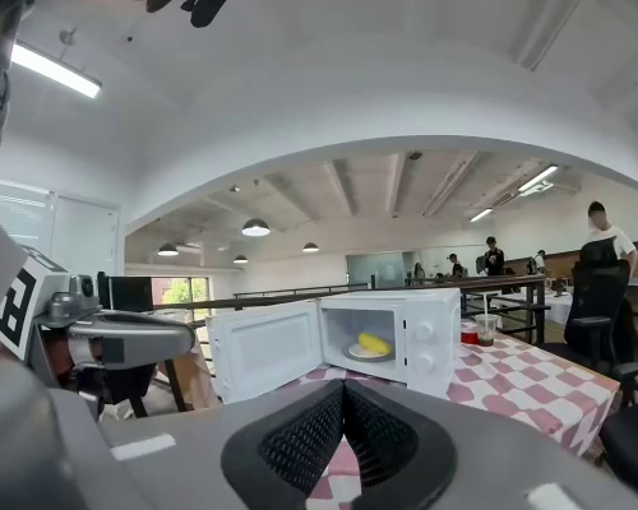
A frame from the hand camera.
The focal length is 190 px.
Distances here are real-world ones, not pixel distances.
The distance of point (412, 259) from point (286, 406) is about 489.0 cm.
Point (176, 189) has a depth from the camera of 190.8 cm.
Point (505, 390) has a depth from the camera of 26.2 cm.
